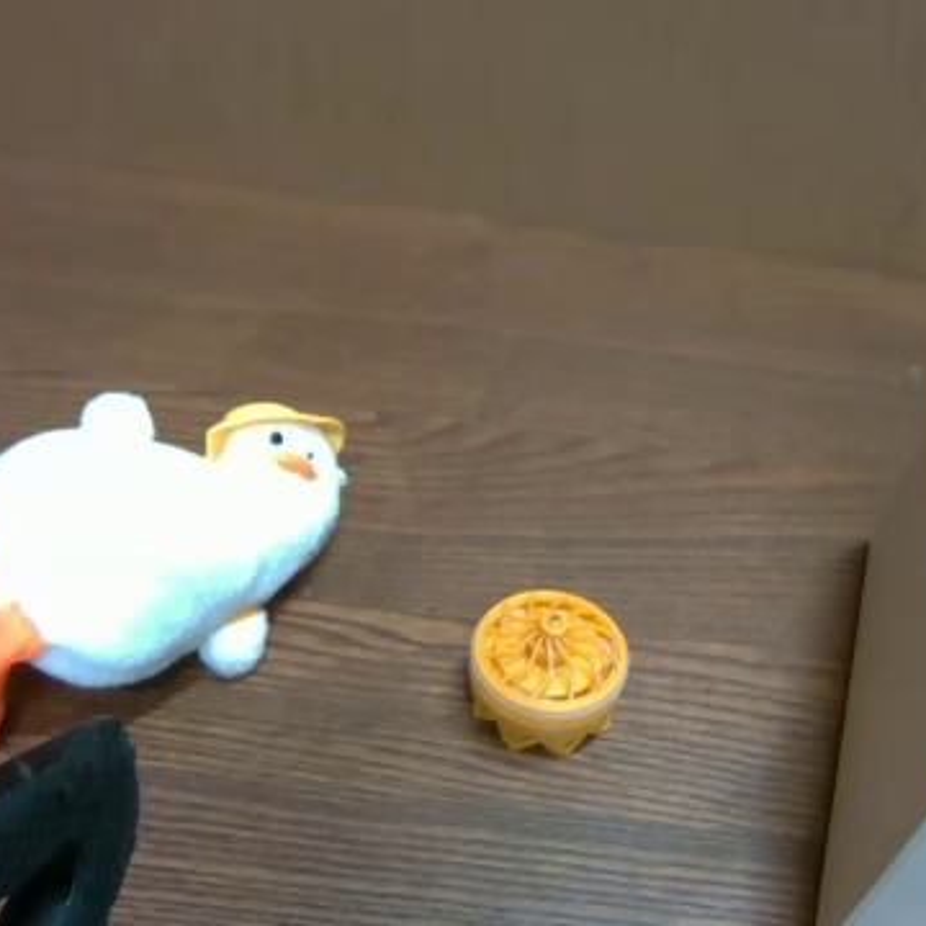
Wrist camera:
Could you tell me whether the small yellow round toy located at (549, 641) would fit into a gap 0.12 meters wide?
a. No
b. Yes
b
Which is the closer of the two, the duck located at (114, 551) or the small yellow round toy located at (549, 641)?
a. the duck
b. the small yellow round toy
a
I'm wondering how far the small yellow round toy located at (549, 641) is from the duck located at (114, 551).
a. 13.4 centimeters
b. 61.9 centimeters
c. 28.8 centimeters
a
